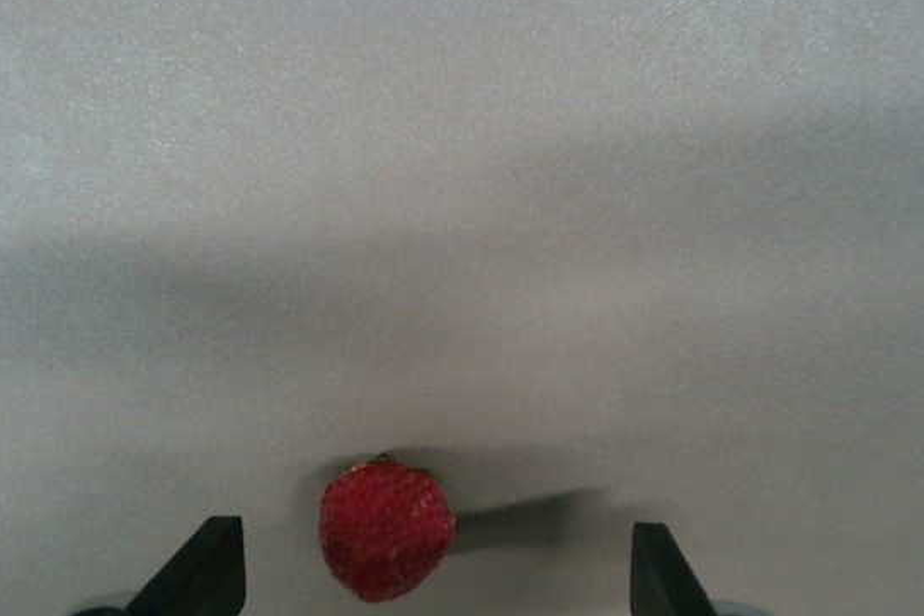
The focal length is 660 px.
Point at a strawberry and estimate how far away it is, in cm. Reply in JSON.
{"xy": [385, 519], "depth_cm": 14.8}
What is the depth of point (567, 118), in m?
0.144
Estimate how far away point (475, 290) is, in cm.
15.4
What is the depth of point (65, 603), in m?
0.179
